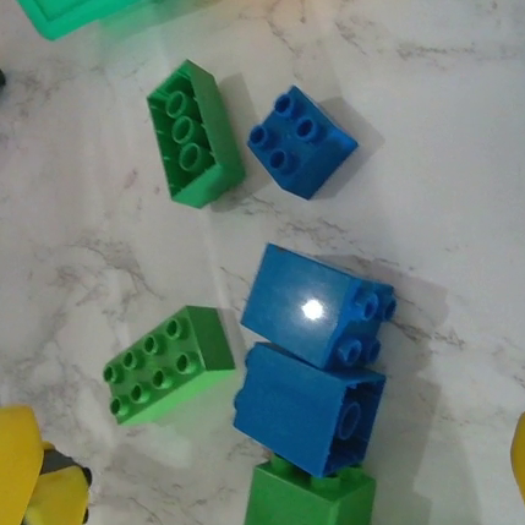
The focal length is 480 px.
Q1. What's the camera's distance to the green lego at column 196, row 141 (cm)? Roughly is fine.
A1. Its depth is about 22 cm.

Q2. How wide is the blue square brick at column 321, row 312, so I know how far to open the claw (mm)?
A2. I'd say 31 mm.

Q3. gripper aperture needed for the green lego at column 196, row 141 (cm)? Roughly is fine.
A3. Just about 4 cm.

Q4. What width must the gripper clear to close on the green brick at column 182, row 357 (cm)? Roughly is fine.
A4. Just about 3 cm.

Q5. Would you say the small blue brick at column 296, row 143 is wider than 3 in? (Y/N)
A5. N

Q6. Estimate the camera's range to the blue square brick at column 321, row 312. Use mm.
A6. It's about 156 mm away.

